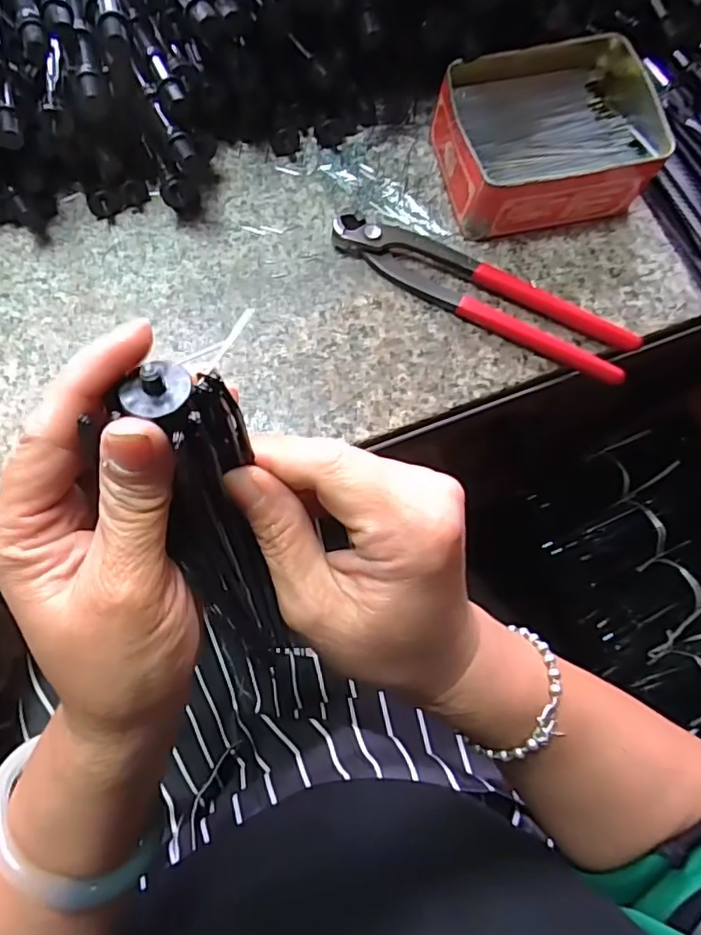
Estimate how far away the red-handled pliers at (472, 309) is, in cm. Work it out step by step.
Opposite edges: (332, 235), (624, 373)
Real size across the line of sight ≈ 20.1 cm
Size in pixels = √((624 - 332)² + (373 - 235)²) = 323 px
Focal length ≈ 580 px
Depth = focal length × real size / size in pixels = 580 × 20.1 / 323 = 36.1 cm
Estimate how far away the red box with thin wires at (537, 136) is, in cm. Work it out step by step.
Opposite edges: (434, 154), (665, 113)
Real size across the line of sight ≈ 14.7 cm
Size in pixels = √((665 - 434)² + (154 - 113)²) = 235 px
Depth = focal length × real size / size in pixels = 580 × 14.7 / 235 = 36.3 cm
